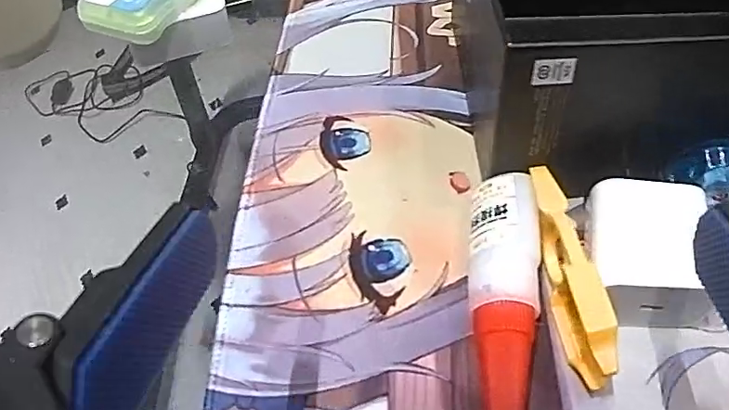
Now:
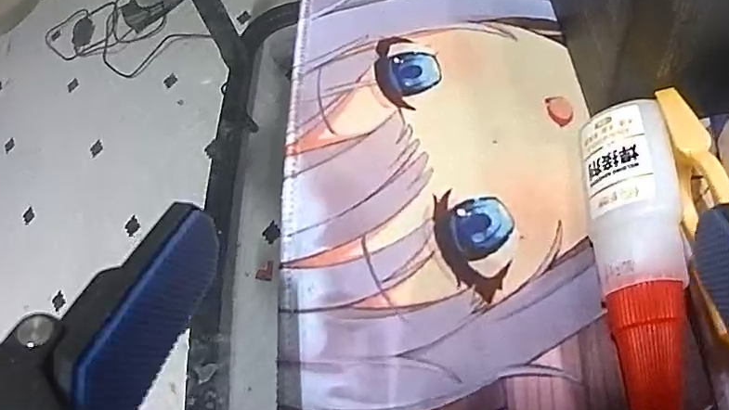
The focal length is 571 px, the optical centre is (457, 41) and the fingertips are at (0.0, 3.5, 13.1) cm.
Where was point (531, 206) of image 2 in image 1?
[426, 249]
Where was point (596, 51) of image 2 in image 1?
[486, 134]
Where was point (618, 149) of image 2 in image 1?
[493, 206]
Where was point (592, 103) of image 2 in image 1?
[484, 177]
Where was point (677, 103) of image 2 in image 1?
[545, 176]
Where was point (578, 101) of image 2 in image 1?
[475, 177]
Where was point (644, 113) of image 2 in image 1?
[517, 182]
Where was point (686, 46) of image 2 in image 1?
[551, 132]
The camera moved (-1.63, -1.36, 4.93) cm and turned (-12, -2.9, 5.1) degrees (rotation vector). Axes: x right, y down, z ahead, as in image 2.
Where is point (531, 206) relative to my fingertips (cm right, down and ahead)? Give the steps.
Same point in image 1: (426, 249)
Lens distortion: small
With the camera's turn undone = (426, 249) rotated by (12, 2.9, -5.1) degrees = (468, 122)
Shift in y = 122 - 206 = -84 px
Pixels from centre = 122 - 41 = 81 px
Depth = (focal length * move down - pixels from centre * move ahead) / shift = (571 * (-1.36) - 81 * 4.93) / (-84) = (-776.56 - 399.33) / (-84) = -1175.89 / (-84) = 14.0 cm
Right of the camera ~ 1.9 cm
Down from the camera ~ 4.2 cm
From the fingertips = (right, down, depth) - fingertips = (1.9, 4.2, 14.0) - (0.0, 3.5, 13.1) = (1.9, 0.7, 0.9) cm
Would the fingertips close on that exact spot? maybe
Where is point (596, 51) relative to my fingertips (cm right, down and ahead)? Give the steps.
Same point in image 1: (486, 134)
Lens distortion: small
With the camera's turn undone = (486, 134) rotated by (12, 2.9, -5.1) degrees = (517, 10)
Shift in x = 517 - 596 = -79 px
Pixels from centre = 517 - 457 = 60 px
Depth = (focal length * move right - pixels from centre * move ahead) / shift = (571 * (-1.63) - 60 * 4.93) / (-79) = (-930.73 - 295.8) / (-79) = -1226.53 / (-79) = 15.5 cm
Right of the camera = (x - centre x) * depth / focal length = (596 - 457) * 15.5 / 571 = 3.8 cm
Down from the camera = (y - centre y) * depth / focal length = (51 - 41) * 15.5 / 571 = 0.3 cm
From the fingertips = (right, down, depth) - fingertips = (3.8, 0.3, 15.5) - (0.0, 3.5, 13.1) = (3.8, -3.2, 2.4) cm
Would the fingertips close on that exact spot? no
